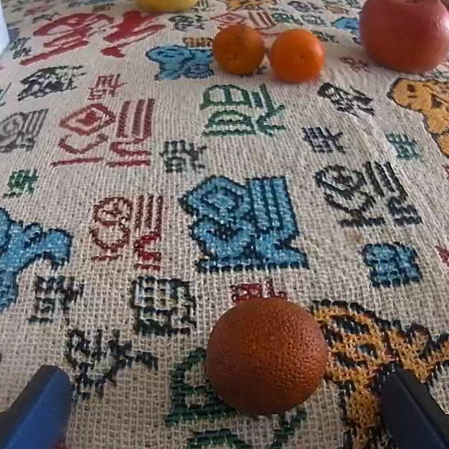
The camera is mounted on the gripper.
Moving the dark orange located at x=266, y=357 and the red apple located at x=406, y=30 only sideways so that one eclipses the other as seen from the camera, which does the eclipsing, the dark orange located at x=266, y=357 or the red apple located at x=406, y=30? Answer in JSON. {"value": "the dark orange"}
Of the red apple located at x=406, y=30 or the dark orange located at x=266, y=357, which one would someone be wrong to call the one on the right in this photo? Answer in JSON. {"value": "the dark orange"}
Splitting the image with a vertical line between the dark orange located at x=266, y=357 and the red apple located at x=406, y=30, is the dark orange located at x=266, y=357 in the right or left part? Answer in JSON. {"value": "left"}
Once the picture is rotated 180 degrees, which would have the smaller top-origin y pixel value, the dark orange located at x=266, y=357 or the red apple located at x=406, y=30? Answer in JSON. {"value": "the dark orange"}
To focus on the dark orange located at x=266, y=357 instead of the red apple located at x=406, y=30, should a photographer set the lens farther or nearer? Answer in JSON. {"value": "nearer"}
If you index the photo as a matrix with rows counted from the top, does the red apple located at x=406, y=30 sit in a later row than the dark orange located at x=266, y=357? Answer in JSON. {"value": "no"}
